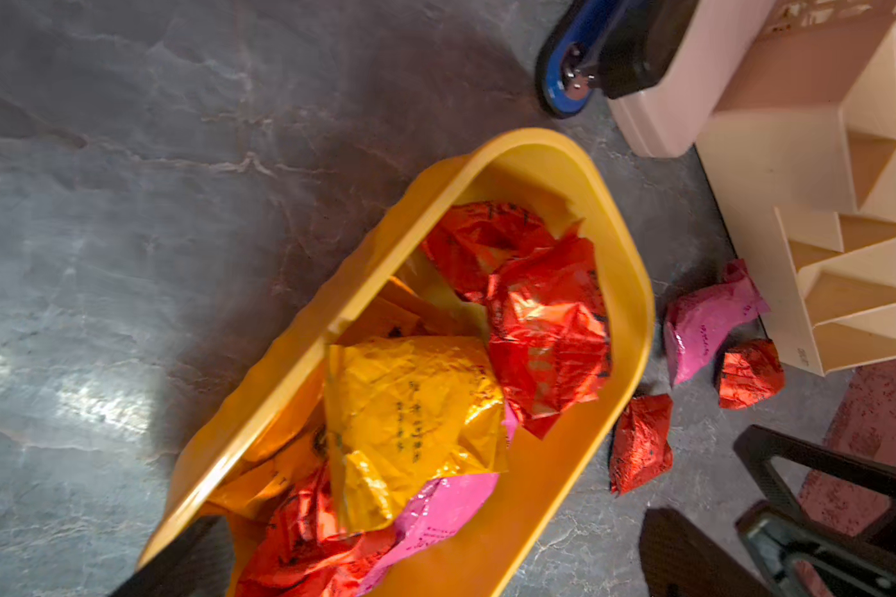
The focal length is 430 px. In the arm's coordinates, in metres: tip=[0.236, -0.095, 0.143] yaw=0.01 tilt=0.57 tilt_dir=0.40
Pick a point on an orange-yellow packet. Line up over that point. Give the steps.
Orange-yellow packet: pixel (414, 394)
Where the gripper would land: (357, 421)
Gap right in the picture ≈ 0.023 m
Gap up in the picture ≈ 0.000 m
Picture right, in the arm's axes = (cos(yaw), sin(yaw)) = (cos(0.01), sin(0.01)) = (1.000, 0.010)
Picture up, in the arm's axes = (-sin(yaw), cos(yaw)) = (-0.010, 1.000)
Move = gap right * picture right + gap up * picture up = 0.023 * (1.000, 0.010) + 0.000 * (-0.010, 1.000) = (0.023, 0.000) m
New position = tip + move = (0.236, -0.095) + (0.023, 0.000) = (0.259, -0.095) m
Distance to move = sqrt(0.023^2 + 0.000^2) = 0.023 m
Already lined up (within 0.02 m)? 0.023 >= 0.02, so no
